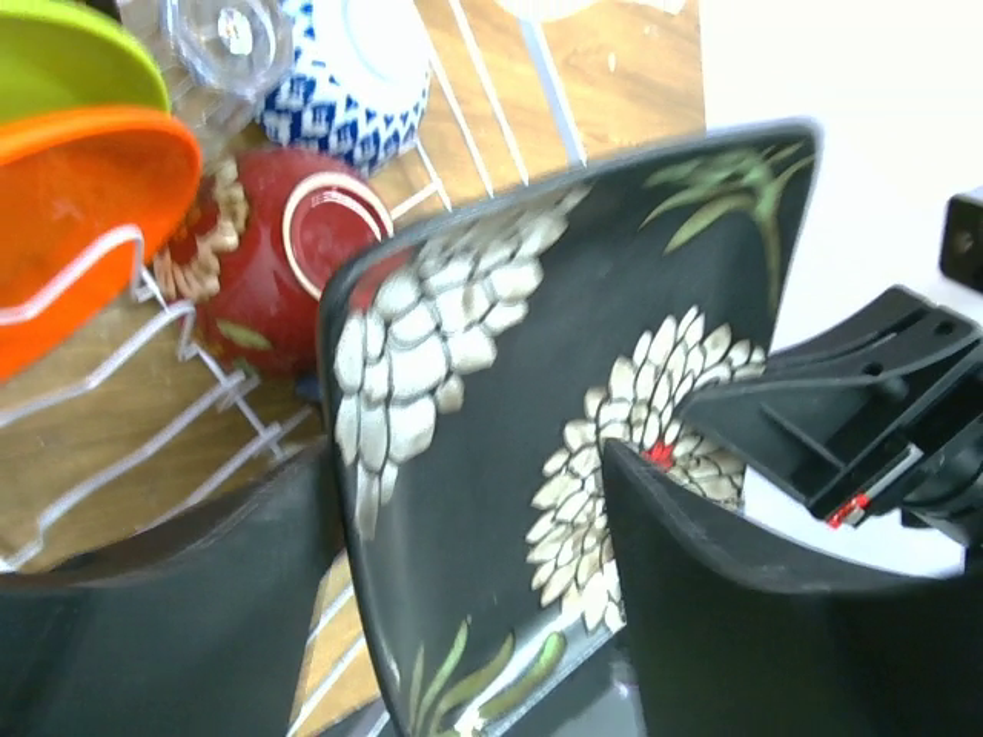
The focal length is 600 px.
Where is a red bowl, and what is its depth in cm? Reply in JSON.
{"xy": [281, 215], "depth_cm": 24.4}
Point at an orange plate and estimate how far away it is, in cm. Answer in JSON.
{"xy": [86, 172], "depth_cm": 17.8}
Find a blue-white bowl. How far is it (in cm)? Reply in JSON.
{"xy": [354, 95], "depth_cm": 29.5}
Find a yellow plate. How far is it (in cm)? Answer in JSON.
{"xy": [69, 57], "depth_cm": 17.3}
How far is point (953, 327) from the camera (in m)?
0.246
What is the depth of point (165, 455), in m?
0.289
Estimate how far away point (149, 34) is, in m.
0.219
